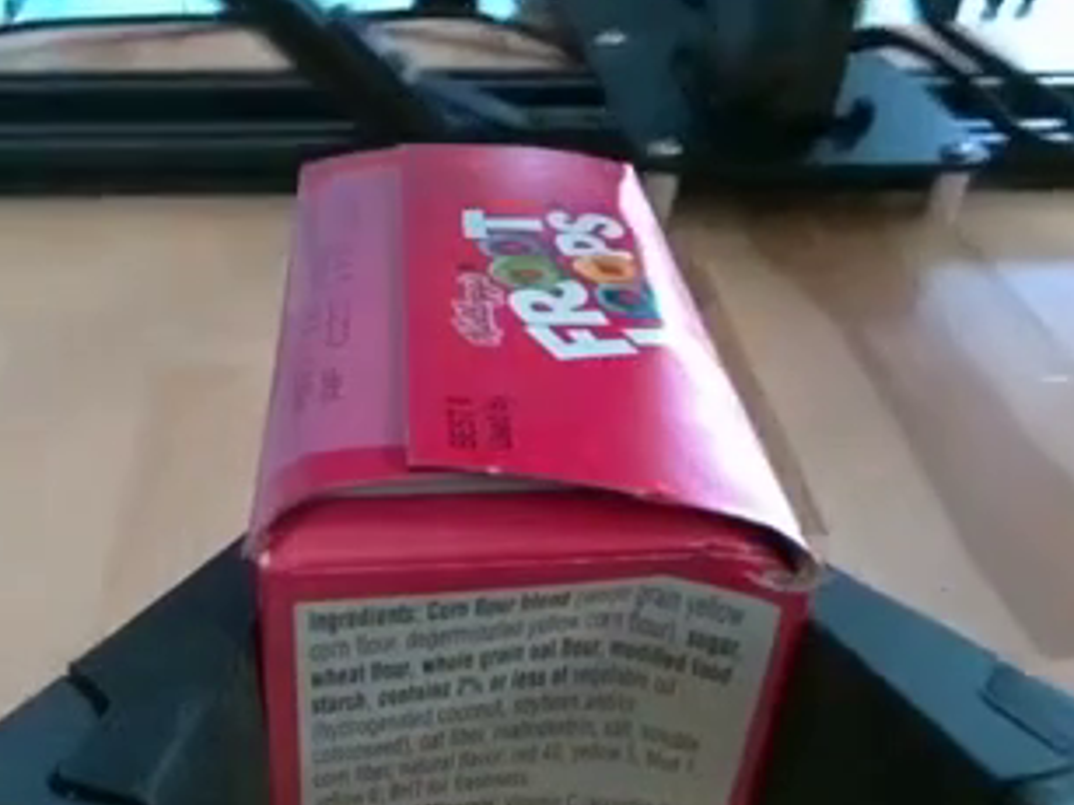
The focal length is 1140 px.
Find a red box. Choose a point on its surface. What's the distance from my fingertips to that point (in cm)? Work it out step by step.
Where the fingertips would meet: at (510, 575), depth ≈ 10.9 cm
Red box: at (540, 572), depth ≈ 8.1 cm
Ahead = object depth − fingertip depth = 8.1 − 10.9 = -2.8 cm
Right of the fingertips ≈ -0.1 cm
Down from the fingertips ≈ -0.5 cm
Total distance = √(ahead² + right² + down²) = √((-2.8)² + (-0.1)² + (-0.5)²) = 2.8 cm
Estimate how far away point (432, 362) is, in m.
0.093
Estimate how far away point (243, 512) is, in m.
0.282
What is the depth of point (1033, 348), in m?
0.345
